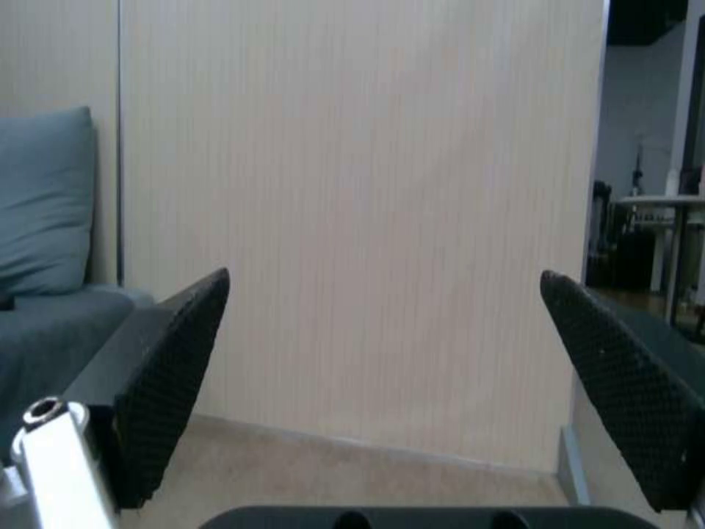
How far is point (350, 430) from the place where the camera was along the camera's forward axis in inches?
40.64

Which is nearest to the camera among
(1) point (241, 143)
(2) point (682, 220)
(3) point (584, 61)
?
(3) point (584, 61)

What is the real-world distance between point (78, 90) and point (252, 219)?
0.612 metres

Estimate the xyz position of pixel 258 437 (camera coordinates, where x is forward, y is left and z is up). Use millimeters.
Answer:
(1023, 272, -369)

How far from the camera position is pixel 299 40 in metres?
0.938

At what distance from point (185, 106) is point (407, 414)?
91.0 cm

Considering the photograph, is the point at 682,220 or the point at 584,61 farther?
the point at 682,220

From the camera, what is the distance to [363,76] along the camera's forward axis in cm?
92.1

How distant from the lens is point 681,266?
102.86 inches

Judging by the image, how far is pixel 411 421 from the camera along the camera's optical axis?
39.40 inches

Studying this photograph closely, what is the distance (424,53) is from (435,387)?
66.0 cm

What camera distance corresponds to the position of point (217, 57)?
97.9 centimetres

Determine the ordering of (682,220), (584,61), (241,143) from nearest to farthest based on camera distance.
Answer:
(584,61)
(241,143)
(682,220)

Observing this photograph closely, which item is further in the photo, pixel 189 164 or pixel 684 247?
pixel 684 247

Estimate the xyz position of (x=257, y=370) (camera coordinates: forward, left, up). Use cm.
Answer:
(106.0, 28.4, -23.3)

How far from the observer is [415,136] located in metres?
0.917

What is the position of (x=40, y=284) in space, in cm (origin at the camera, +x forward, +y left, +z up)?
(91.4, 80.8, -3.5)

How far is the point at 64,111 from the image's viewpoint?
102.1 cm

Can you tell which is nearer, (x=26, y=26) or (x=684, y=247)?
(x=26, y=26)

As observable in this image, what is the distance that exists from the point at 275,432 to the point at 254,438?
6.3 cm

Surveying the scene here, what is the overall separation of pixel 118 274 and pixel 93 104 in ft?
1.270

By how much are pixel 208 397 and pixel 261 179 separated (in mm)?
530

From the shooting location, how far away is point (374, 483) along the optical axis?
0.885 m
